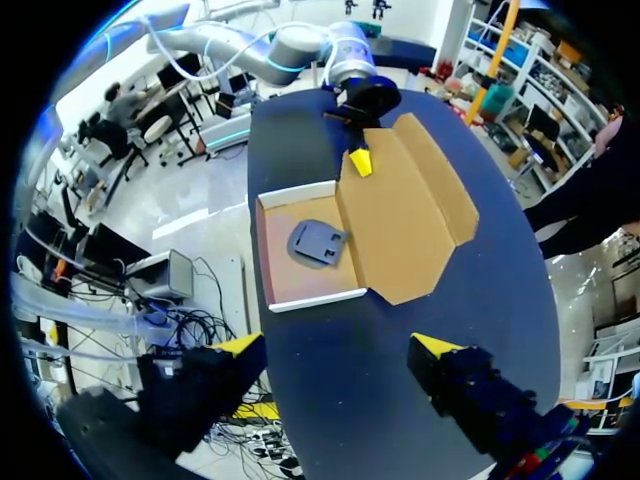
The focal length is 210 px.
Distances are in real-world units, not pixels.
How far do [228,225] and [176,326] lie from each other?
27.71 inches

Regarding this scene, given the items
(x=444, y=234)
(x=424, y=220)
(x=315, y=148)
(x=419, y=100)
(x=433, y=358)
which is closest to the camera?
(x=433, y=358)

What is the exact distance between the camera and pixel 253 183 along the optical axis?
0.41 metres

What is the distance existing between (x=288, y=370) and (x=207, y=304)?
891 millimetres

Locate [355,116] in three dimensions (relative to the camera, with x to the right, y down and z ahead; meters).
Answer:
(0.033, -0.222, 0.277)

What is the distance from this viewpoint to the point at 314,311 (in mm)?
319

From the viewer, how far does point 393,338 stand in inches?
12.04

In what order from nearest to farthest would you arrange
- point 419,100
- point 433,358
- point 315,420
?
point 433,358, point 315,420, point 419,100

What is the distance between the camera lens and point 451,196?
179 mm

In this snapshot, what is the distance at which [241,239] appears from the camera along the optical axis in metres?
1.18

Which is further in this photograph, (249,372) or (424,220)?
(424,220)

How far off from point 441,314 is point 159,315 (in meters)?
1.25

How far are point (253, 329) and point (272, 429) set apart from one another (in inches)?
22.86

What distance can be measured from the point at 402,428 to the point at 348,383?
135mm

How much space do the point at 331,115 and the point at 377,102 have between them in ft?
0.25

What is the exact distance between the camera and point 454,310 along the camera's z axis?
320 mm

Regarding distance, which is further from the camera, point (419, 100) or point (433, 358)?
point (419, 100)

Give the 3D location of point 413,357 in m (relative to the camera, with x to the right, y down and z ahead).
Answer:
(0.041, 0.053, 0.095)

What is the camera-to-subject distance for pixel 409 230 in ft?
0.78

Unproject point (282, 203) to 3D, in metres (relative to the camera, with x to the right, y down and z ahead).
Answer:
(-0.097, -0.099, 0.372)

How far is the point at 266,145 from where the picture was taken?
0.45 m

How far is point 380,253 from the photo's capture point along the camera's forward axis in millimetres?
280

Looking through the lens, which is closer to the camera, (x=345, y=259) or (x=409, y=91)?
(x=345, y=259)
